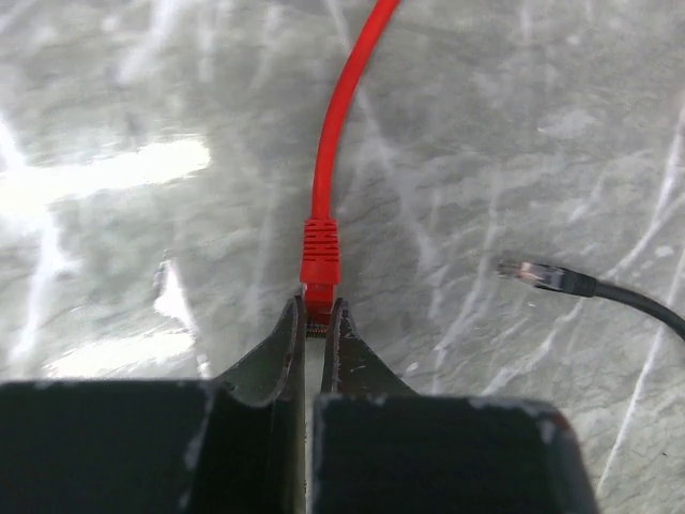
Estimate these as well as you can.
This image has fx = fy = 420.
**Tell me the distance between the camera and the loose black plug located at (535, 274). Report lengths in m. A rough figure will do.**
0.16 m

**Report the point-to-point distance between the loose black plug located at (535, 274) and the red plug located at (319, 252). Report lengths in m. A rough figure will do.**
0.09 m

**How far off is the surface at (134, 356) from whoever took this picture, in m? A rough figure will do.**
0.15 m

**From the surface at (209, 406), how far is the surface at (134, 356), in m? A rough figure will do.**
0.13 m

